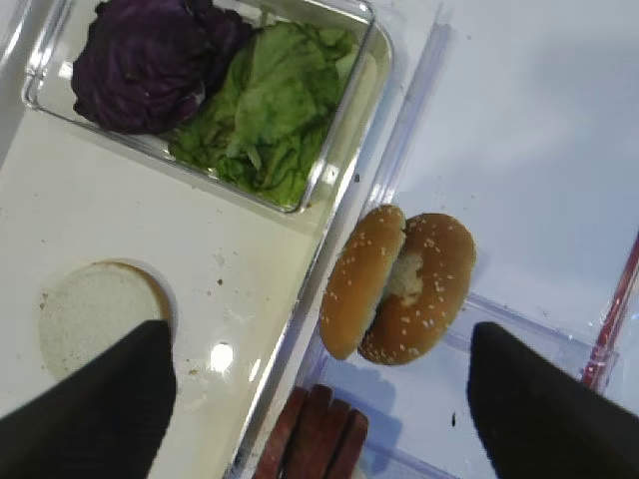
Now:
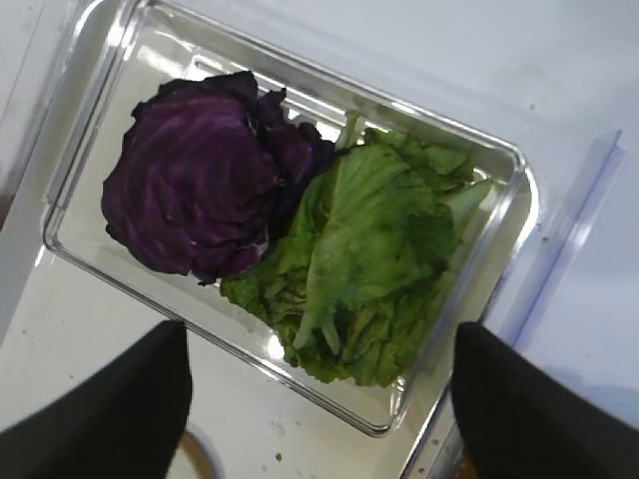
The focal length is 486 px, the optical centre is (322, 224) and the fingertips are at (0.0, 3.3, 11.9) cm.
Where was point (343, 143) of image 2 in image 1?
[259, 25]
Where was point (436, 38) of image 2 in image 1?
out of view
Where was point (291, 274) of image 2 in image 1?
[223, 121]
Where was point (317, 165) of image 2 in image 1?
[239, 40]
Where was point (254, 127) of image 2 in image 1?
[190, 10]
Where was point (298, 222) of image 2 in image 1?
[226, 83]
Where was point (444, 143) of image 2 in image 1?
[331, 25]
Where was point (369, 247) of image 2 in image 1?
[280, 97]
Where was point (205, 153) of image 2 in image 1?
[153, 28]
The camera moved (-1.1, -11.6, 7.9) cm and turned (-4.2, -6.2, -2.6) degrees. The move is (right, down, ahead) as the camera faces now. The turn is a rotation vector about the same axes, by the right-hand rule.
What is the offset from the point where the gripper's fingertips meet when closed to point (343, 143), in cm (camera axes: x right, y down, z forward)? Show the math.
Match in image 1: (259, 25)
Lens distortion: small
With the camera's turn undone = (259, 25) rotated by (4.2, 6.2, 2.6) degrees = (321, -18)
Disparity in y = -18 - 143 = -161 px
Pixels from centre = -18 - 224 = -242 px
Depth = (focal length · move down - pixels from centre · move ahead) / disparity = (486 · (-11.6) - (-242) · 7.9) / (-161) = (-5637.6 - (-1911.8)) / (-161) = -3725.8 / (-161) = 23.1 cm
Right of the camera = (x - centre x) · depth / focal length = (343 - 322) · 23.1 / 486 = 1.0 cm
Down from the camera = (y - centre y) · depth / focal length = (143 - 224) · 23.1 / 486 = -3.9 cm
From the fingertips = (right, down, depth) - fingertips = (1.0, -3.9, 23.1) - (0.0, 3.3, 11.9) = (1.0, -7.2, 11.2) cm
Is that point where the fingertips would close? no
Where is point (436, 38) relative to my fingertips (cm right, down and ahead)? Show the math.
Match in image 1: out of view, so can't triangulate
Depth ≈ 25.0 cm
Right of the camera = (x - centre x) · depth / focal length = (436 - 322) · 25.0 / 486 = 5.9 cm
Down from the camera = (y - centre y) · depth / focal length = (38 - 224) · 25.0 / 486 = -9.6 cm
From the fingertips = (right, down, depth) - fingertips = (5.9, -9.6, 25.0) - (0.0, 3.3, 11.9) = (5.9, -12.9, 13.1) cm
Is that point where the fingertips would close? no
